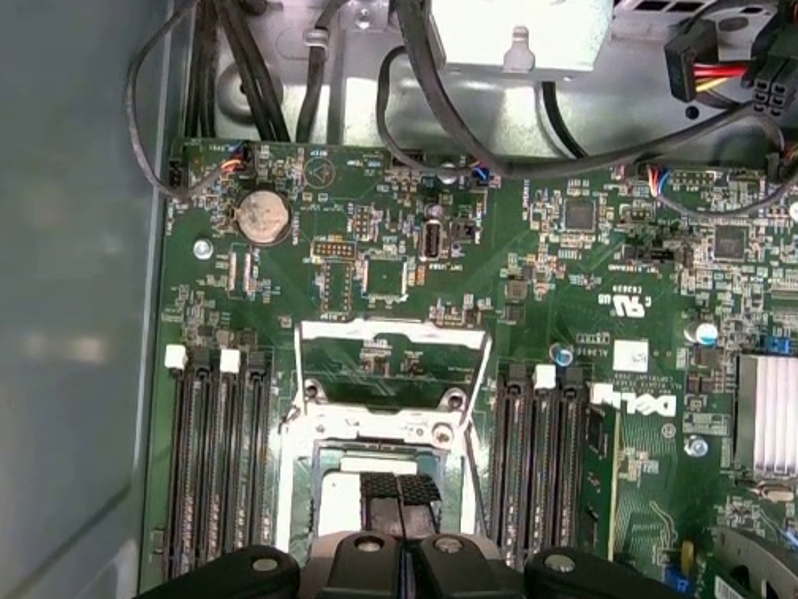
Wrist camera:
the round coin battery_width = 0.019 meters
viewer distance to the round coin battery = 0.242 meters
